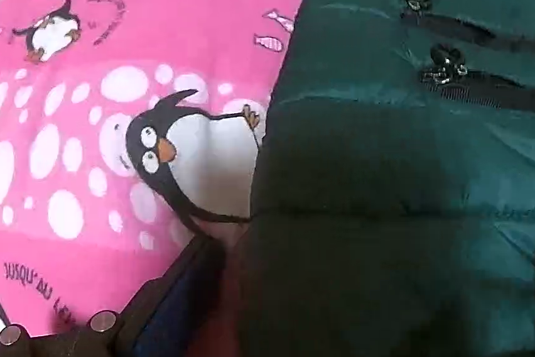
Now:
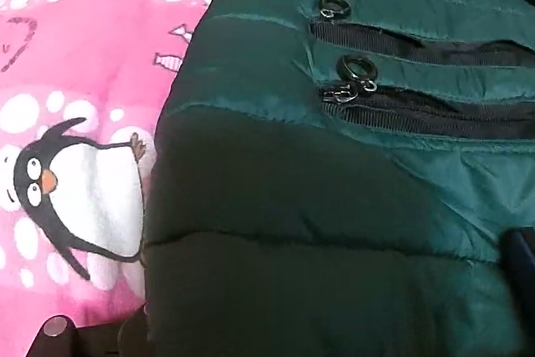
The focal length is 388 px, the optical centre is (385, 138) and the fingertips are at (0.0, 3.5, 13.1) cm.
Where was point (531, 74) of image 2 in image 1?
out of view
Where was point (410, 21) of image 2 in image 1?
[482, 14]
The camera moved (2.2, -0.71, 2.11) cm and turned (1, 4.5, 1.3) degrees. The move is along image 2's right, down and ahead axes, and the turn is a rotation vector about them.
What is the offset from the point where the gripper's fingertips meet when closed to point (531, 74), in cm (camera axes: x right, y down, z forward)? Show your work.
Same point in image 1: out of view, so can't triangulate
Depth ≈ 15.9 cm
Right of the camera ≈ 6.4 cm
Down from the camera ≈ -2.8 cm
From the fingertips = (right, down, depth) − fingertips = (6.4, -2.8, 15.9) − (0.0, 3.5, 13.1) = (6.4, -6.3, 2.8) cm
Would the fingertips close on that exact spot? no
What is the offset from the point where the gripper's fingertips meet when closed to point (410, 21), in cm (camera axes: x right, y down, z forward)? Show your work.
Same point in image 1: (482, 14)
Lens distortion: too large to triangulate
Depth ≈ 16.3 cm
Right of the camera ≈ 1.1 cm
Down from the camera ≈ -5.1 cm
From the fingertips = (right, down, depth) − fingertips = (1.1, -5.1, 16.3) − (0.0, 3.5, 13.1) = (1.1, -8.6, 3.2) cm
Would the fingertips close on that exact spot? no
